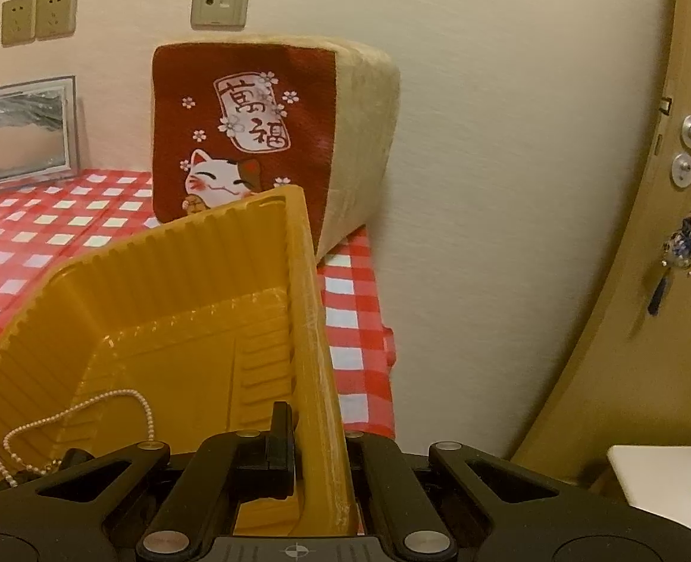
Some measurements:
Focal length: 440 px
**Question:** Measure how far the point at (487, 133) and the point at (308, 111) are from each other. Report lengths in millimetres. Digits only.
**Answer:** 399

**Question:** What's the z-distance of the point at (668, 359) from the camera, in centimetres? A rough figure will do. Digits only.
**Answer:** 68

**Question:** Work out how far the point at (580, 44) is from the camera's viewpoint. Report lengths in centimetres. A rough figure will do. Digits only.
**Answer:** 58

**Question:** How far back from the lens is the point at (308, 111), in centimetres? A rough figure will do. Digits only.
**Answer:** 38

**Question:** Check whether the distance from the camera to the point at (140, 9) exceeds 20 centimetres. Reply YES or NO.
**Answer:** YES

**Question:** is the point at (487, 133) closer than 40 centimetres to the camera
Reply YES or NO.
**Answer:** NO

